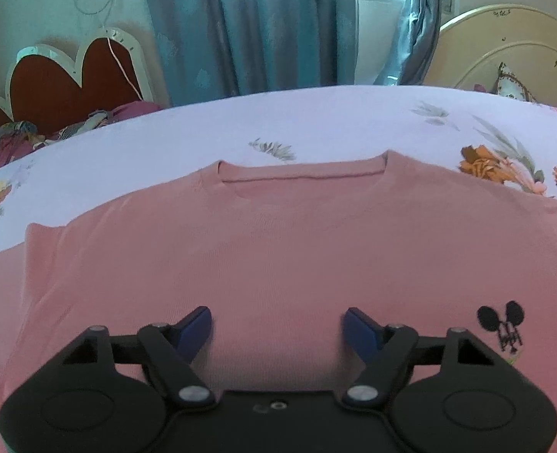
I'd like the distance from the camera to the spot at pixel (x=87, y=94).
108.3cm

Please tell me whether the spot at pixel (x=122, y=104) or the spot at pixel (x=361, y=247) is farther from the camera.
the spot at pixel (x=122, y=104)

Which lies at a shorter distance from the camera: the spot at pixel (x=303, y=92) or the spot at pixel (x=442, y=434)?
the spot at pixel (x=442, y=434)

Can you estimate how far the spot at pixel (x=122, y=104) is from the spot at pixel (x=303, y=92)?
117.8cm

The spot at pixel (x=101, y=314) to the spot at pixel (x=361, y=247), how far?
19.0cm

So how far away from us is the spot at pixel (x=101, y=314) in this picture?
16.6cm

depth of the spot at pixel (x=461, y=265)
17.0cm

